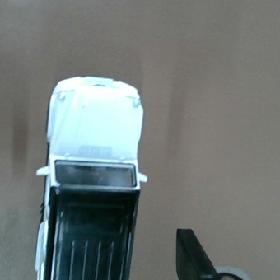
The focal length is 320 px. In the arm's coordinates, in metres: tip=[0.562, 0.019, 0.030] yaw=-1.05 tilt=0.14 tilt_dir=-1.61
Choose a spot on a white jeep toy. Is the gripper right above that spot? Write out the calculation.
White jeep toy: pixel (94, 196)
Where the gripper would land: (83, 236)
Offset right in the picture: about 0.004 m
Offset up in the picture: about 0.028 m
Picture right, in the arm's axes = (cos(yaw), sin(yaw)) = (cos(-1.05), sin(-1.05)) = (0.498, -0.867)
Picture up, in the arm's axes = (-sin(yaw), cos(yaw)) = (0.867, 0.498)
Move = offset right * picture right + offset up * picture up = 0.004 * (0.498, -0.867) + 0.028 * (0.867, 0.498) = (0.026, 0.010) m
Target = tip + move = (0.562, 0.019) + (0.026, 0.010) = (0.588, 0.029) m
Length of the move = sqrt(0.026^2 + 0.010^2) = 0.028 m
Lined up (within 0.02 m)? 0.028 >= 0.02, so no
